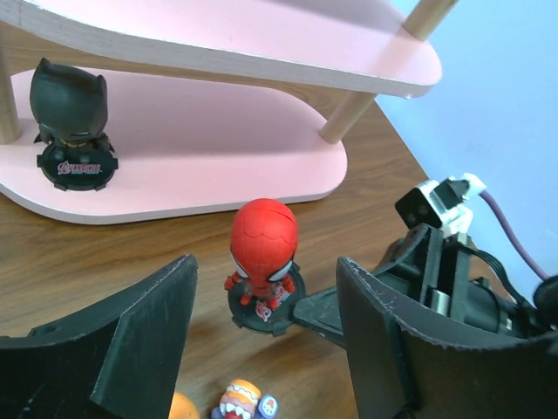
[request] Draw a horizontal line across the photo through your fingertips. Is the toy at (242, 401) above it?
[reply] Nope
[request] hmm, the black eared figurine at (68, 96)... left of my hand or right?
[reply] left
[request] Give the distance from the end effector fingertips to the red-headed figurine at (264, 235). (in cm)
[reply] 1.7
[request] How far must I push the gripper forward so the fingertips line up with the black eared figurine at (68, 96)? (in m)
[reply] 0.115
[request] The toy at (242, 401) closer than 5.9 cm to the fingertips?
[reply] Nope
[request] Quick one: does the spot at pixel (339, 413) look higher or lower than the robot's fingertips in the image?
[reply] Lower
